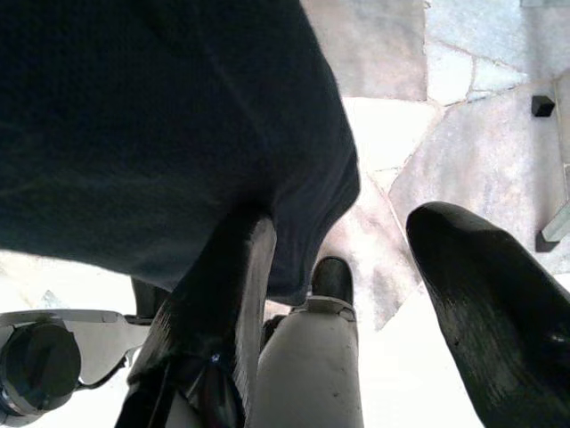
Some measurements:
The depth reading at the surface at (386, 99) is 62.0 cm.
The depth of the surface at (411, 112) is 61.4 cm.
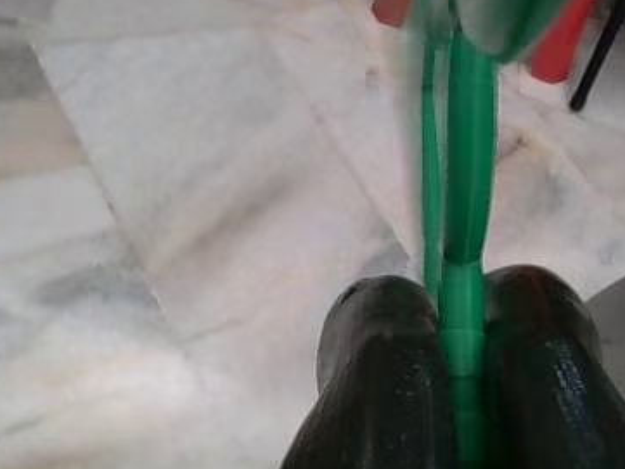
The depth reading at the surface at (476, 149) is 7.8 cm.
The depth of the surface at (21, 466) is 81.3 cm.
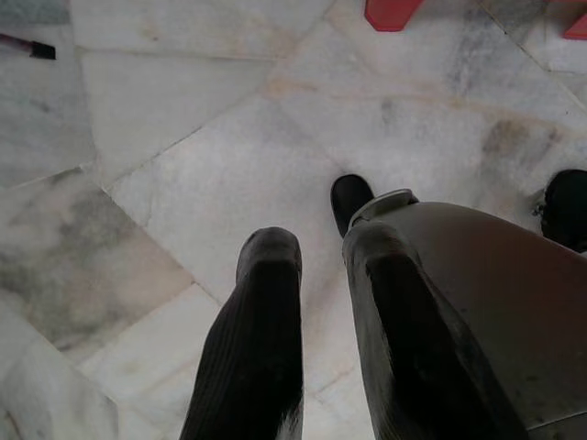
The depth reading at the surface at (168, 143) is 62.1 cm.
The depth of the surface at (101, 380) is 70.8 cm.
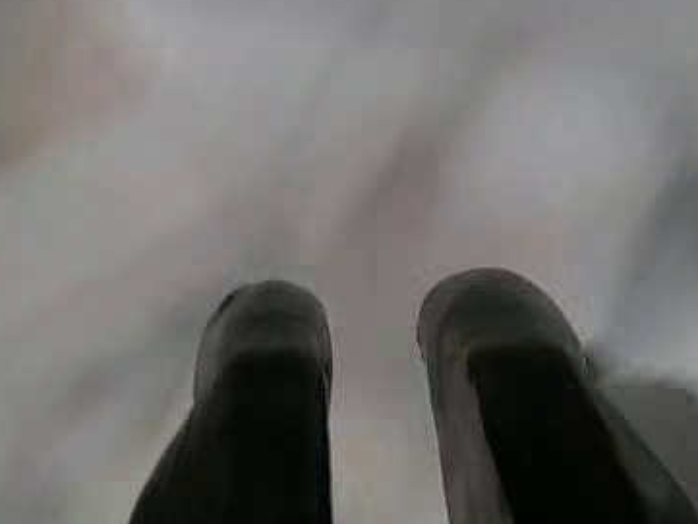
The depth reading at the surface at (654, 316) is 59.7 cm.
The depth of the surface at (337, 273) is 61.0 cm.
